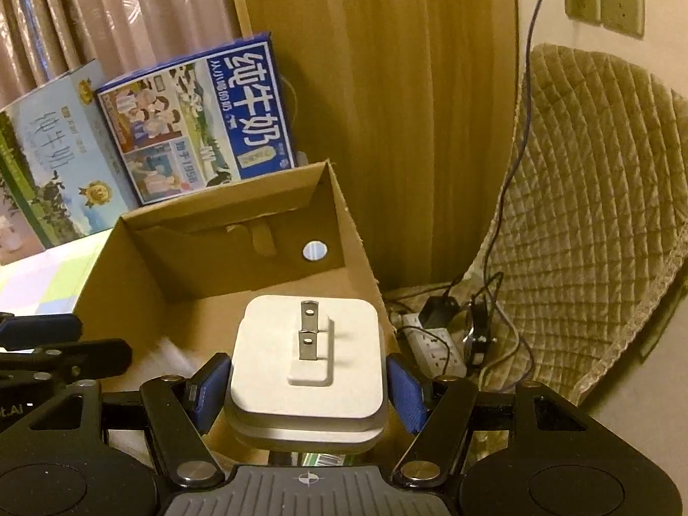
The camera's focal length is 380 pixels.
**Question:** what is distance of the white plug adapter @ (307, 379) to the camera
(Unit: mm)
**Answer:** 118 mm

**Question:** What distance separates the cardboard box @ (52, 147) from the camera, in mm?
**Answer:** 476 mm

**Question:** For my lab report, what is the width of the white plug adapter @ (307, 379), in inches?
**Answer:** 2.0 in

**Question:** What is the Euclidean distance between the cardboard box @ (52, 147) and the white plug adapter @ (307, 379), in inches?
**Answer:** 22.8 in

